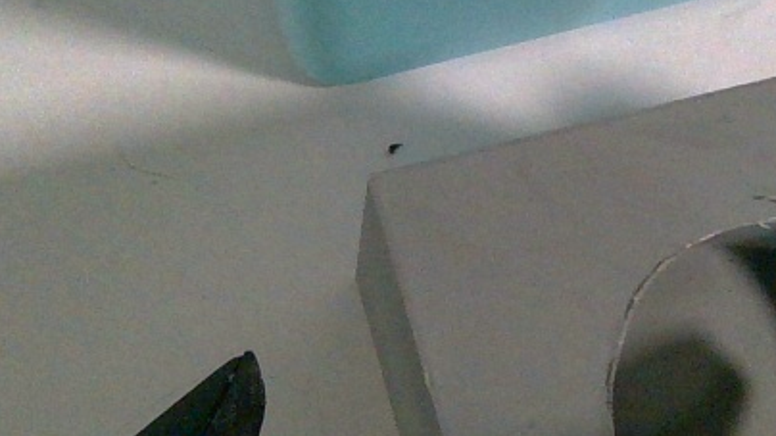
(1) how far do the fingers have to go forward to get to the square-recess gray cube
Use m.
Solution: 0.005 metres
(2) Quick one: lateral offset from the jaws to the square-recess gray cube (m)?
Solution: Right 0.013 metres
